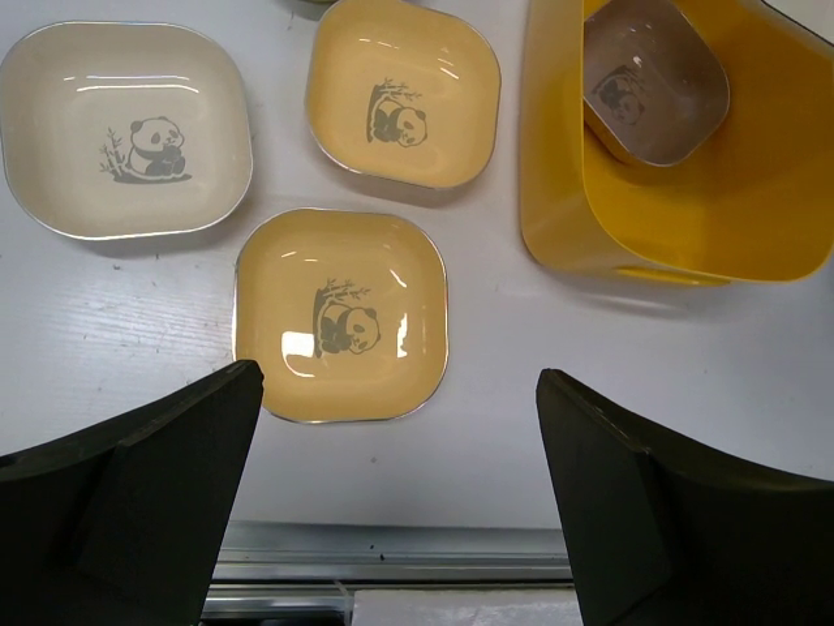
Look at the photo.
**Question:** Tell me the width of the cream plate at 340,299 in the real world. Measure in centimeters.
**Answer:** 15 cm

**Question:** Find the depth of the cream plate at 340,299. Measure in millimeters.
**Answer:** 375 mm

